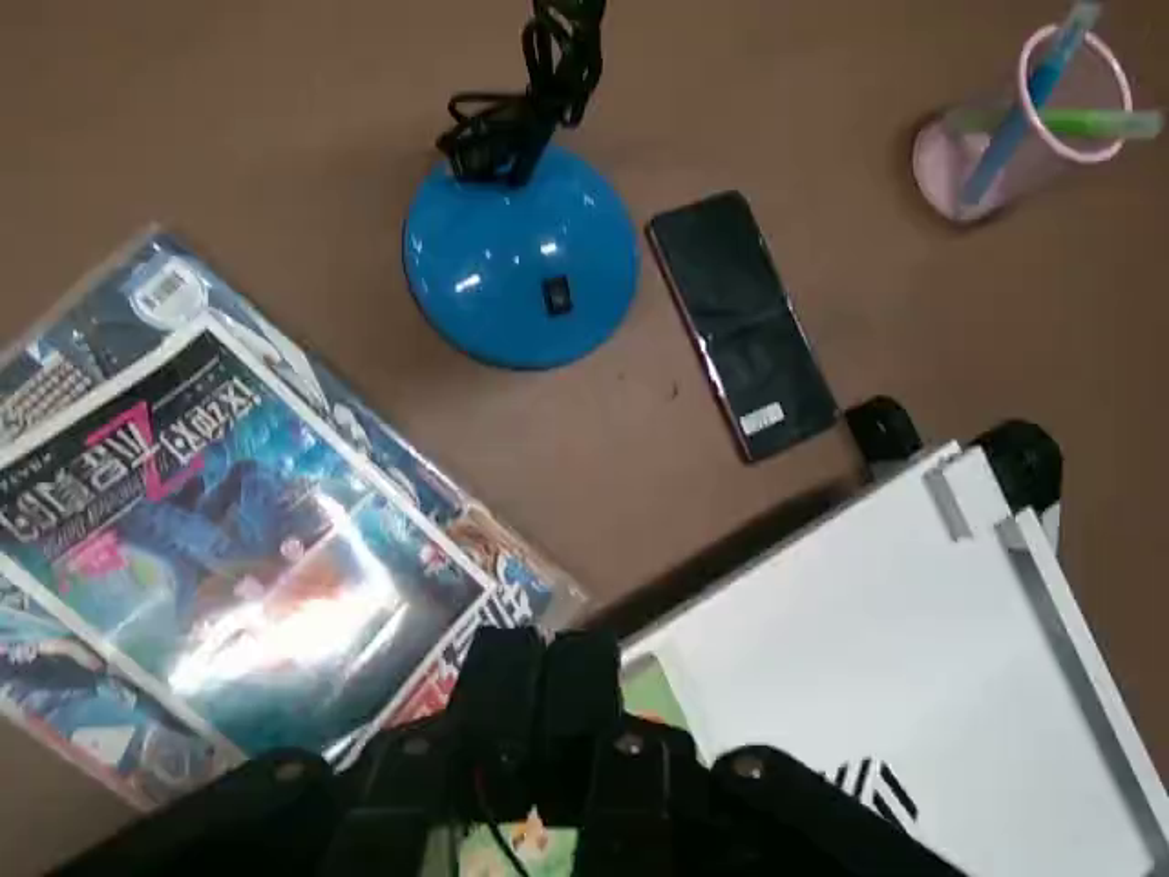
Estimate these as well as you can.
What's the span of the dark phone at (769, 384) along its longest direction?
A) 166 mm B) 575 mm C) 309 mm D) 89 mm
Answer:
A)
